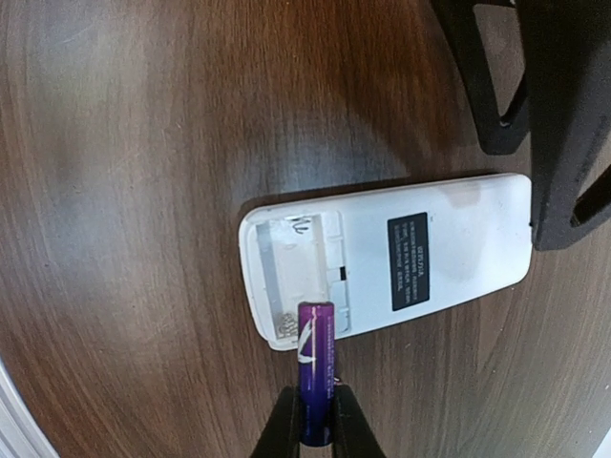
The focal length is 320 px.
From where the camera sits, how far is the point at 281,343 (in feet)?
0.381

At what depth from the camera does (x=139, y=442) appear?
5.19 inches

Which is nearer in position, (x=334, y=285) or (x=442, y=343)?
(x=334, y=285)

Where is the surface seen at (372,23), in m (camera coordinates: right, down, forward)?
(0.025, -0.082, 0.112)

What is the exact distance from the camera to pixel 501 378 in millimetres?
177

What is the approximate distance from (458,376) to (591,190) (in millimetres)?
141

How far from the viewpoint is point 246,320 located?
128mm

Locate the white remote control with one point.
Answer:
(372, 249)

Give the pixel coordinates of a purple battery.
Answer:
(316, 348)

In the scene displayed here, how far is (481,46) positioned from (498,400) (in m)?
0.224

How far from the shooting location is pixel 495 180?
0.122 m

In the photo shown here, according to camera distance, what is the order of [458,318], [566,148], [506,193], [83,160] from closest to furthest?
[566,148]
[83,160]
[506,193]
[458,318]

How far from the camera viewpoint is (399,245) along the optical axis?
0.376 feet

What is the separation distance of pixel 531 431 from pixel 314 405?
0.954ft

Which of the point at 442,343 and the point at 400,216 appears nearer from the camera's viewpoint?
the point at 400,216

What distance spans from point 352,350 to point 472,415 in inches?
4.89

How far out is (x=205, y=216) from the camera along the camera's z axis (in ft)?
0.379

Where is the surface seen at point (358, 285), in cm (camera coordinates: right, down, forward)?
(1.7, 2.1, 11.5)

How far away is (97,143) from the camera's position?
3.96 inches
